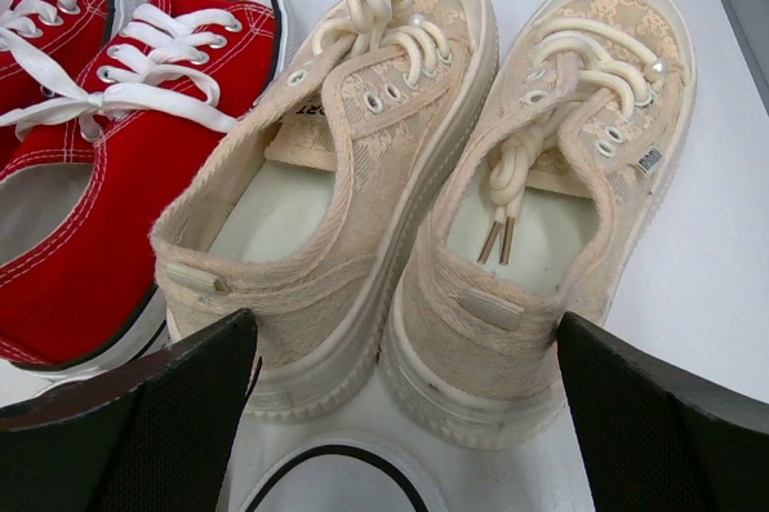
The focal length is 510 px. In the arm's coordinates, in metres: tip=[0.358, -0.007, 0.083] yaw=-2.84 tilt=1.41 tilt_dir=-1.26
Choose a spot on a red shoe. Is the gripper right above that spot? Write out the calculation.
Red shoe: pixel (124, 137)
Where the gripper would land: (408, 354)
Offset right in the image ≈ -0.111 m
Offset up in the image ≈ 0.082 m
Image right, in the arm's axes = (cos(yaw), sin(yaw)) = (cos(-2.84), sin(-2.84)) = (-0.955, -0.297)
Image up, in the arm's axes = (-sin(yaw), cos(yaw)) = (0.297, -0.955)
Move = offset right · image right + offset up · image up = -0.111 · (-0.955, -0.297) + 0.082 · (0.297, -0.955) = (0.130, -0.045) m
New position = tip + move = (0.358, -0.007) + (0.130, -0.045) = (0.488, -0.052) m
Length of the move = √(0.130² + (-0.045)²) = 0.138 m
Lined up (within 0.02 m)? 0.138 ≥ 0.02, so no
